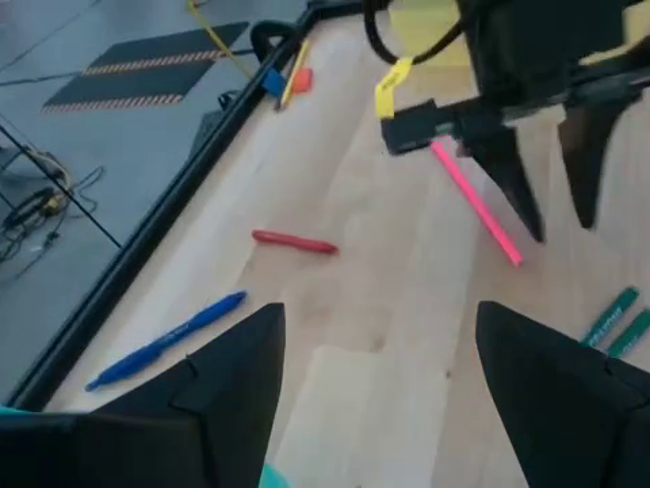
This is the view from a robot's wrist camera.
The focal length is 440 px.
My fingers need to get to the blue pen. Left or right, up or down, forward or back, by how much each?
left by 168 mm, down by 141 mm, forward by 190 mm
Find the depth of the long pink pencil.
361 mm
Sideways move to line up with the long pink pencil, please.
right by 92 mm
